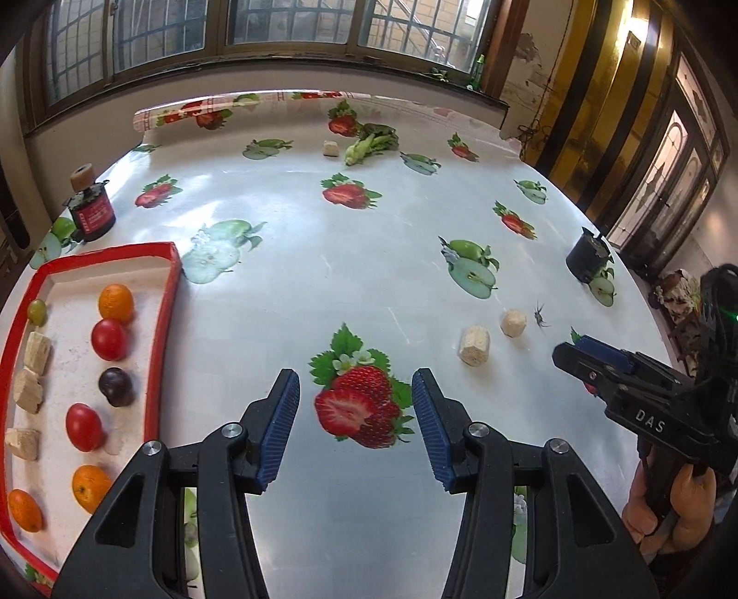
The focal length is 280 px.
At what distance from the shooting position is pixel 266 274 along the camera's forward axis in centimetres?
24.3

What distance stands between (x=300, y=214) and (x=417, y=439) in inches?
9.96

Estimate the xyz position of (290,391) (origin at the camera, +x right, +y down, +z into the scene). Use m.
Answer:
(-0.025, 0.035, 0.106)

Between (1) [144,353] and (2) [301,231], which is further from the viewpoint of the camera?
(2) [301,231]

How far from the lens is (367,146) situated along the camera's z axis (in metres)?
0.407

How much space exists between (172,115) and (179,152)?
0.074 m

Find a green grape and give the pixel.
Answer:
[37, 311]

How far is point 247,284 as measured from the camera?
9.17 inches

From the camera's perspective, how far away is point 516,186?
0.492 m

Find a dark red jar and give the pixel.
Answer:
(91, 215)

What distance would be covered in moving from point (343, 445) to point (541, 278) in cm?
31.4

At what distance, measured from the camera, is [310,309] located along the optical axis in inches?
8.97

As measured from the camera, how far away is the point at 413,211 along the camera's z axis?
0.342 m

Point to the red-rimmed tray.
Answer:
[163, 295]

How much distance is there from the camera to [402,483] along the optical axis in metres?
0.154

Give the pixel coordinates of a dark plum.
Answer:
[116, 386]

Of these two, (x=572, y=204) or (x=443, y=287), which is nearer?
(x=443, y=287)

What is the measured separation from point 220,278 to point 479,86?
1.437 meters

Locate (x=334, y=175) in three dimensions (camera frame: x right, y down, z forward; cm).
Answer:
(-2.9, -17.8, 37.2)

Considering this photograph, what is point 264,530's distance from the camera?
0.122m

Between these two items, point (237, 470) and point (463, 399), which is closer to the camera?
point (237, 470)

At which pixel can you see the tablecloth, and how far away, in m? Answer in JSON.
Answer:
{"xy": [323, 258], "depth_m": 0.265}
